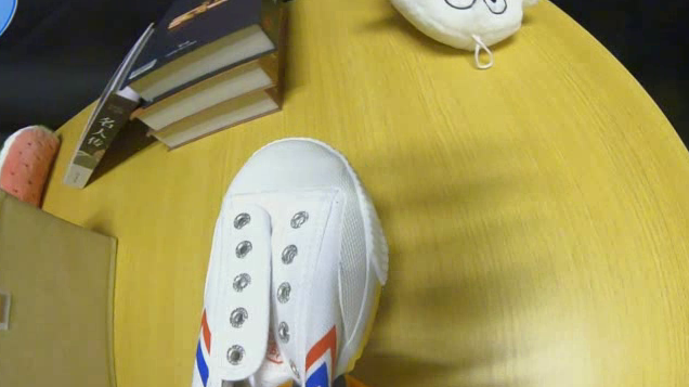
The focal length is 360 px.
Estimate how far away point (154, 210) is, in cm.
39.1
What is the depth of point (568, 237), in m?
0.205
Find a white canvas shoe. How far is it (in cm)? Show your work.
Pixel: (300, 253)
Edge pixels: (205, 295), (368, 327)
Size in pixels = √((368 − 205)² + (327 − 295)²) = 166 px
Physical size ≈ 7.3 cm
Depth = focal length × physical size ÷ size in pixels = 360 × 7.3 ÷ 166 = 15.8 cm
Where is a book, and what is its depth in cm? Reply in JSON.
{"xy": [219, 23], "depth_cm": 27.8}
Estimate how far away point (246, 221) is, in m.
0.159
